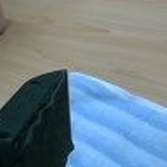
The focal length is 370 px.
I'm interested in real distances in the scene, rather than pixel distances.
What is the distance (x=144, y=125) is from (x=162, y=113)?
15 mm

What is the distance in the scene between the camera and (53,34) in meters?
0.395

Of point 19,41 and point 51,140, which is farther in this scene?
point 19,41

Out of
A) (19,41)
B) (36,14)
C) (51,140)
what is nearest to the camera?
(51,140)

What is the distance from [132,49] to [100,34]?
0.045 m

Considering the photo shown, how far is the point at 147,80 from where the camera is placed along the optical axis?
314 mm

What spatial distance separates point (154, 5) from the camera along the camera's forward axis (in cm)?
40.3

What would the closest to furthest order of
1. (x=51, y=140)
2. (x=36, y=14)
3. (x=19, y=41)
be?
(x=51, y=140) < (x=19, y=41) < (x=36, y=14)

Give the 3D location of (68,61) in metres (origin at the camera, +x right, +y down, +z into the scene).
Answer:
(-0.013, -0.021, 0.355)

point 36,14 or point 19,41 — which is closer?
point 19,41

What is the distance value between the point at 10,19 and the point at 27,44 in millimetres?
62

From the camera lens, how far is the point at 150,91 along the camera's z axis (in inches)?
11.89

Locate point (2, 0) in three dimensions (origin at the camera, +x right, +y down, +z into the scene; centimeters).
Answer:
(-9.7, -10.3, 47.5)

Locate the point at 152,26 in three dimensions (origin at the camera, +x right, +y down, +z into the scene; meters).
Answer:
(0.072, -0.060, 0.373)

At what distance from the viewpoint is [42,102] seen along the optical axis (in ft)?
0.278

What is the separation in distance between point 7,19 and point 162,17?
17.7 cm

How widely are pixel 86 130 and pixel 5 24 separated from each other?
0.212 m

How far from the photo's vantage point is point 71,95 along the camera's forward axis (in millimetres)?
288

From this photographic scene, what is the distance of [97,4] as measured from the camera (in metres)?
0.427

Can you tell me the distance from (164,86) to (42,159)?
0.236 metres

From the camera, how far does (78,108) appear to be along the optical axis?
0.281 meters

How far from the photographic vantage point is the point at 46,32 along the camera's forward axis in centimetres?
40.1
